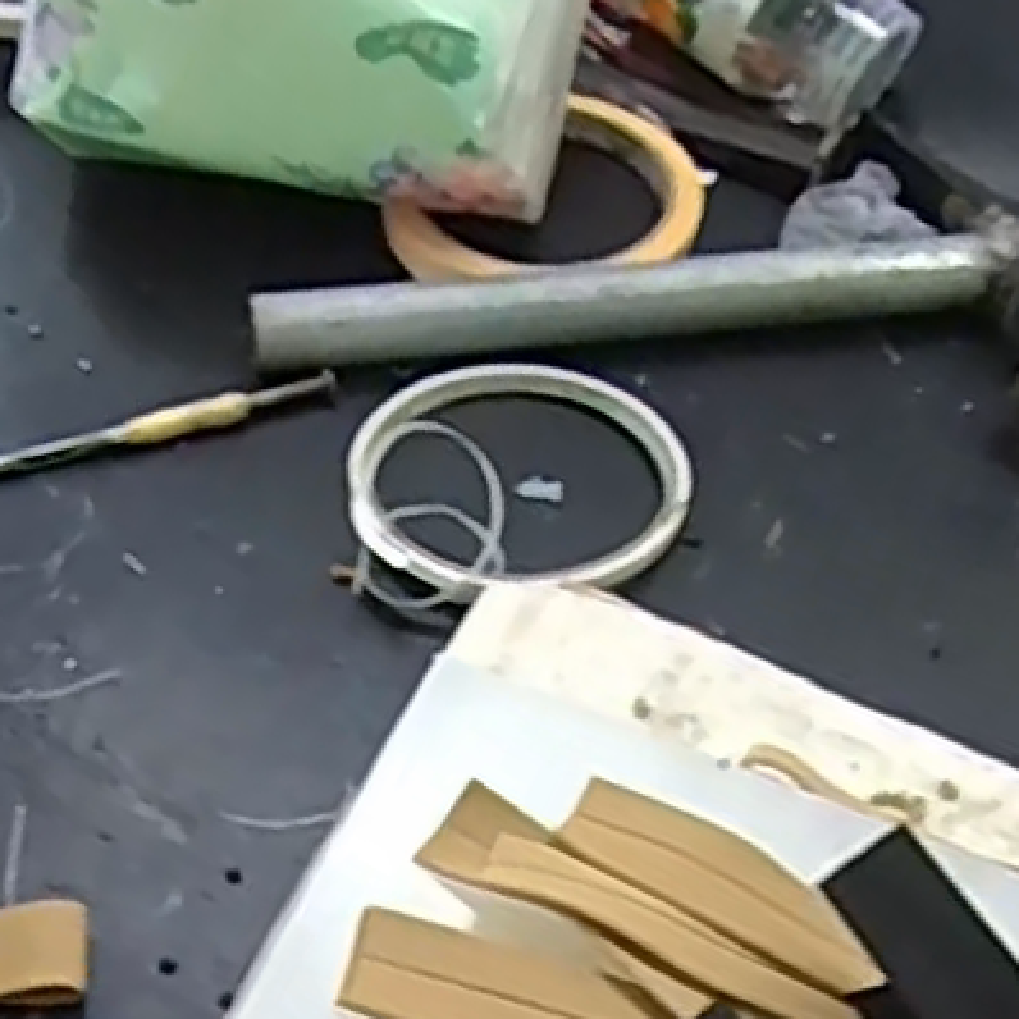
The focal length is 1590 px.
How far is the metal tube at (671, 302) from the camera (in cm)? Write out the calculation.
Edges: (250, 335), (998, 273)
True size ≈ 20.6 cm
Size in the image = √((998 − 250)² + (335 − 273)²) = 751 px
Depth = focal length × true size ÷ size in the image = 1590 × 20.6 ÷ 751 = 43.6 cm
